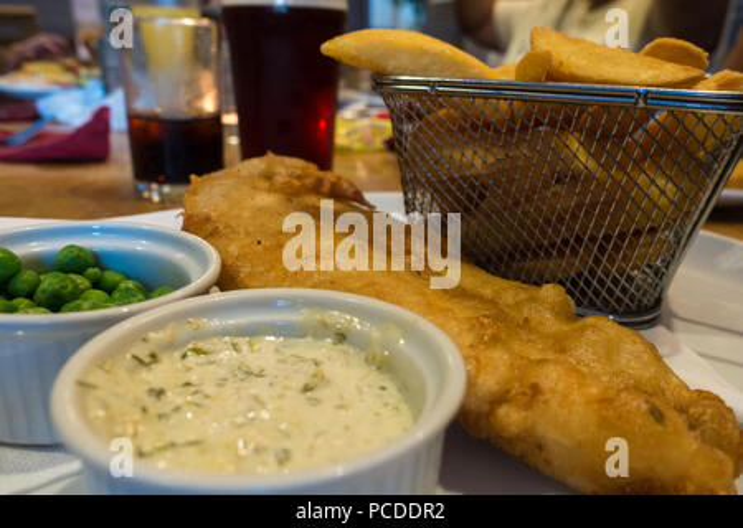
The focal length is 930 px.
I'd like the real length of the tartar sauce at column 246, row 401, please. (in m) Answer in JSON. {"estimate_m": 0.060}
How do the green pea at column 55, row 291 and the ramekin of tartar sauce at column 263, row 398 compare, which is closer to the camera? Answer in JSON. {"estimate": "ramekin of tartar sauce"}
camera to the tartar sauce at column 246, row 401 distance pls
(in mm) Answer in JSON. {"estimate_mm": 172}
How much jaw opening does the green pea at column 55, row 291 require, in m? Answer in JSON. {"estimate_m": 0.008}
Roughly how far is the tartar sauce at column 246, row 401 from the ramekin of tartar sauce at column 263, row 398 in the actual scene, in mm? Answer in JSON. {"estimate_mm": 3}
